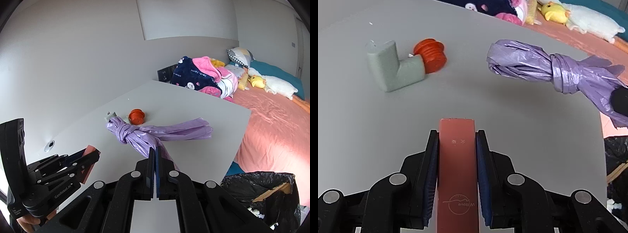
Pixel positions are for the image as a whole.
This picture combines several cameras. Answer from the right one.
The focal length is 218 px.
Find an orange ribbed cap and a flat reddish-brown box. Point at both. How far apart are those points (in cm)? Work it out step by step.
Orange ribbed cap: at (431, 54), depth ≈ 26.7 cm
Flat reddish-brown box: at (458, 183), depth ≈ 9.8 cm
Difference in the image plane ≈ 9.5 cm
Depth difference = 26.7 - 9.8 = 16.9 cm
Distance = √(difference in the image plane² + depth difference²) = √(9.5² + 16.9²) = 19.4 cm
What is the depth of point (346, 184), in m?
0.16
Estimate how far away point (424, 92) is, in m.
0.26
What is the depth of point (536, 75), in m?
0.14
